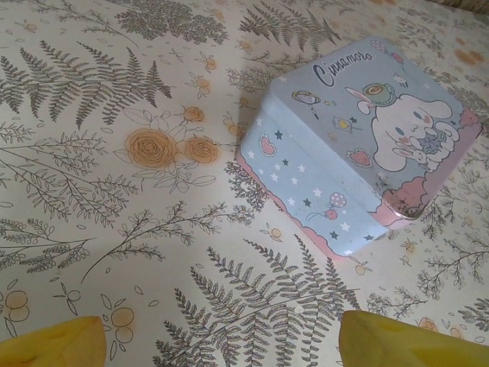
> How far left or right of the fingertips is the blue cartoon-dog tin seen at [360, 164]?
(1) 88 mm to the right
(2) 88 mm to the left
1
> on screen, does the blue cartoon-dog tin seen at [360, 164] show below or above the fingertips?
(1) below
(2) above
2
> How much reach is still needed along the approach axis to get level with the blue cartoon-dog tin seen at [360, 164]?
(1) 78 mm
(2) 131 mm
2
